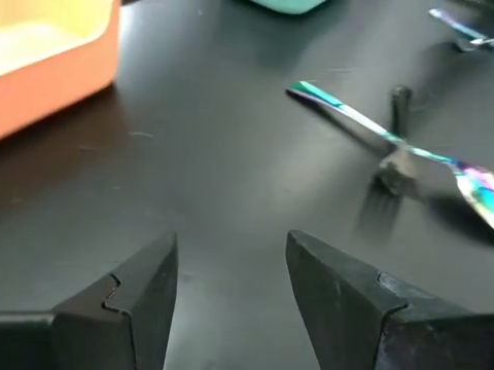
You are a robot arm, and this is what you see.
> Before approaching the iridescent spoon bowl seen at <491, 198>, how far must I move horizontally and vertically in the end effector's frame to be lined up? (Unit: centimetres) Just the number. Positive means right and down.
+16.8, +2.0
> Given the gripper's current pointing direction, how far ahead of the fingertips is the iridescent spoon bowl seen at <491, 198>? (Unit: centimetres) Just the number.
9.3
